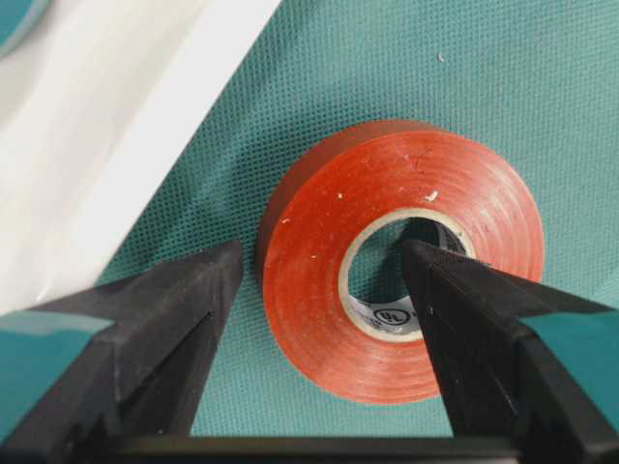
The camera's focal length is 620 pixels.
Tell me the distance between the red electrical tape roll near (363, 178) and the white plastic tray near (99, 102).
0.064 metres

